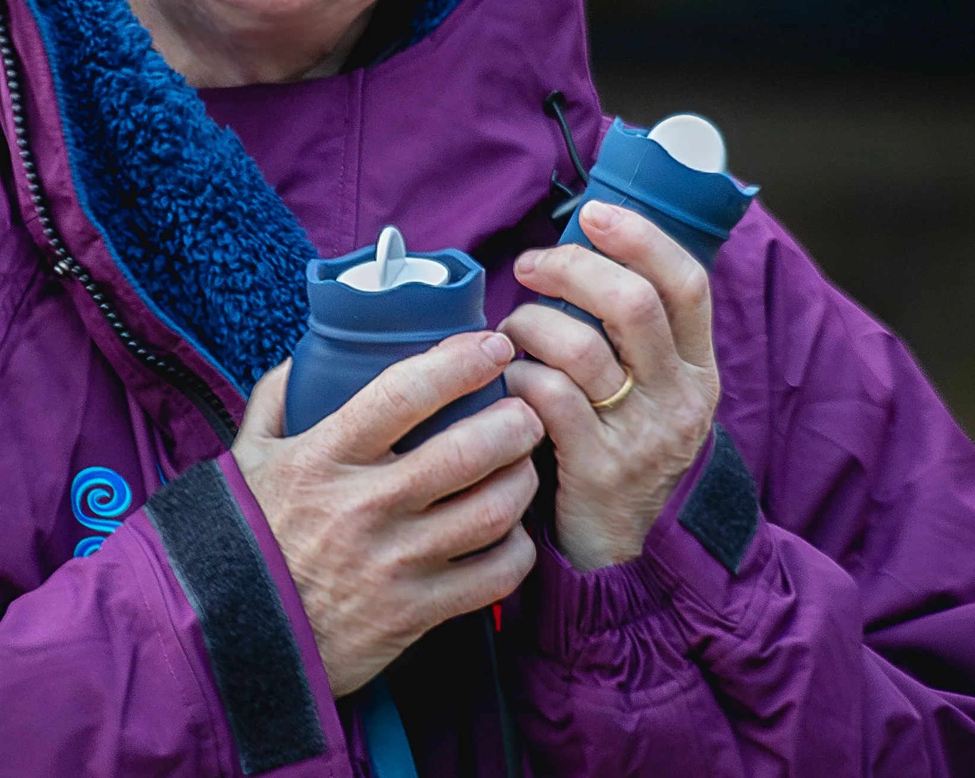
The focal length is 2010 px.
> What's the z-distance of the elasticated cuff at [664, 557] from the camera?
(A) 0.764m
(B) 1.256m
A
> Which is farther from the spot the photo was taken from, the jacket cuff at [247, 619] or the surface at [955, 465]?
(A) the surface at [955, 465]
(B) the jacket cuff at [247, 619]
A
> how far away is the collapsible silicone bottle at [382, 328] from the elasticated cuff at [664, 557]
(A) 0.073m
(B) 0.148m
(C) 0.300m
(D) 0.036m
B
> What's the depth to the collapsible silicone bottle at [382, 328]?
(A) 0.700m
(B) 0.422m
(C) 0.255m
A
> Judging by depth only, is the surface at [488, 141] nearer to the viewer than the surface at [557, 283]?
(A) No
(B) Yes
A
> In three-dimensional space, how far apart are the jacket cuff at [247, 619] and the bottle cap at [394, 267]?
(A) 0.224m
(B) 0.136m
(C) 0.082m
B
